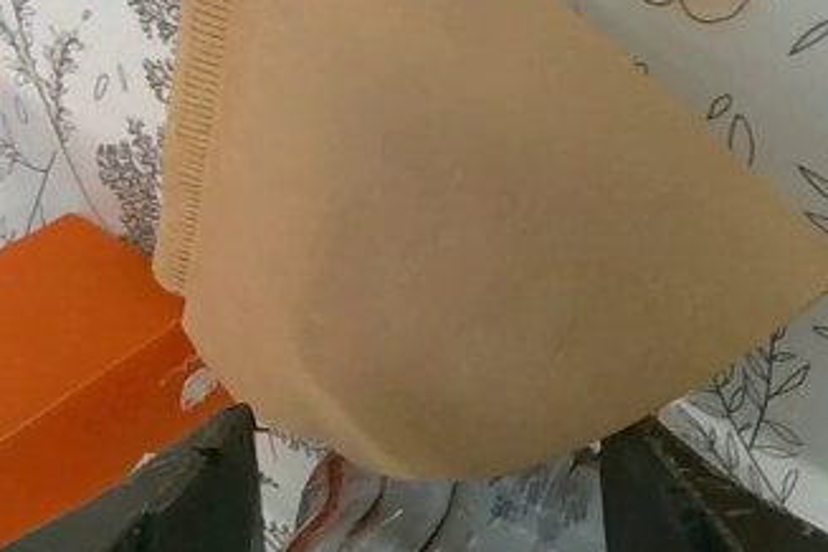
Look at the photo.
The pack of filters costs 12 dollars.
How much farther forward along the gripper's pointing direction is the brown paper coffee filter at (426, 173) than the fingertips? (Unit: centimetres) 2.5 cm.
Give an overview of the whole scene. A brown paper coffee filter with a crimped edge fills most of the view, just beyond the dark gripper fingers at the bottom. An orange box is partly visible on the left, and a white surface with a dark plant pattern lies behind. Between the fingers there is a greyish, shiny area with a reddish-brown streak.
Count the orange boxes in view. There is one orange box, partly in view at the left.
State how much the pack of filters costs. 12 dollars
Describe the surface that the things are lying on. It is a white surface printed with dark line drawings of leaves and plants.
